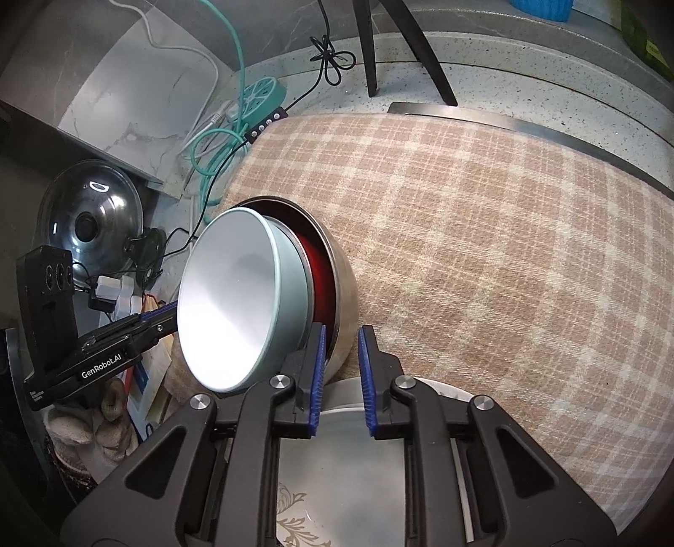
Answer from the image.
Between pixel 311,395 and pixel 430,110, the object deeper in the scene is pixel 430,110.
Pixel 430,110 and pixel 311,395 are 29.0 cm apart.
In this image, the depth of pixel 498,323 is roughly 14.4 cm.
